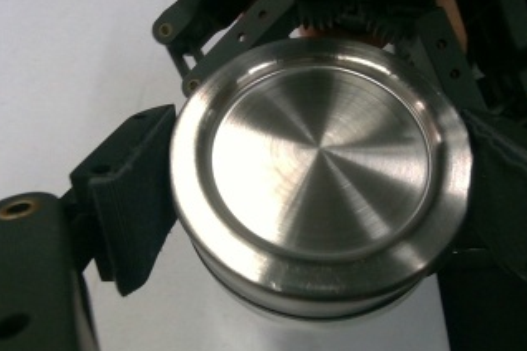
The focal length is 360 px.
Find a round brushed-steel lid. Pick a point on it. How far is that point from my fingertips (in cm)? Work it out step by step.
Where the fingertips would meet: at (309, 146), depth ≈ 10.8 cm
Round brushed-steel lid: at (320, 153), depth ≈ 8.5 cm
Ahead = object depth − fingertip depth = 8.5 − 10.8 = -2.3 cm
Right of the fingertips ≈ 0.2 cm
Down from the fingertips ≈ 0.2 cm
Total distance = √(ahead² + right² + down²) = √((-2.3)² + 0.2² + 0.2²) = 2.3 cm
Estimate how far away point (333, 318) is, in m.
0.078
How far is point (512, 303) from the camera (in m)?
0.208
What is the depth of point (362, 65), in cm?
9.3
